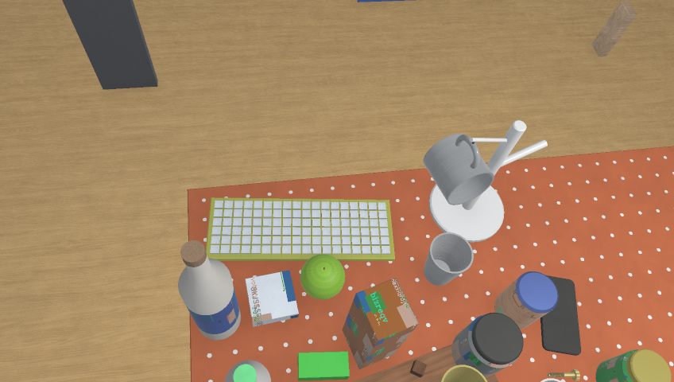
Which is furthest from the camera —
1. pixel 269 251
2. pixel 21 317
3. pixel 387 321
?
pixel 21 317

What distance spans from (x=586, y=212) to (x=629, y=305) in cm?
20.2

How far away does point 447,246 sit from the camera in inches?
37.40

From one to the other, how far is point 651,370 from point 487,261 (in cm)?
31.7

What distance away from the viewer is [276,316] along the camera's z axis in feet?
2.910

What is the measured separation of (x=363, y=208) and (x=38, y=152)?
1.635 meters

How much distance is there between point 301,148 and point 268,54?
561mm

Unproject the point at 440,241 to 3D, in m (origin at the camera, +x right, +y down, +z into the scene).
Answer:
(0.191, 0.093, 0.934)

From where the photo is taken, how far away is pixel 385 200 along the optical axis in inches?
40.77

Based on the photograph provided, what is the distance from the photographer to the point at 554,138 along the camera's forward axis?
232.5 centimetres

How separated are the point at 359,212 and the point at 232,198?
0.254m

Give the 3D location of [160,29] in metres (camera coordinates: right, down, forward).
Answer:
(-0.850, -0.778, 2.444)

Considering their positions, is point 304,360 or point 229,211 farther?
point 229,211

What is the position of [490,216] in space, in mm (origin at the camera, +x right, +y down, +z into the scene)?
(315, 51, 1039)

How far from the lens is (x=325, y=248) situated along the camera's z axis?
3.172 ft

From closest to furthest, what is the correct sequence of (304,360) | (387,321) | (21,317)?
(387,321) < (304,360) < (21,317)

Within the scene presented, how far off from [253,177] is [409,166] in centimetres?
66.4

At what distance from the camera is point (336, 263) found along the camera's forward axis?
90.0 cm

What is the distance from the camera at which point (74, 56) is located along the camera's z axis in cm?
231.0

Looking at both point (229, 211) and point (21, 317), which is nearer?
point (229, 211)

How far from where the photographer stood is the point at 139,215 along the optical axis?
6.401 ft

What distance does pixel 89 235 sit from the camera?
189.3 cm
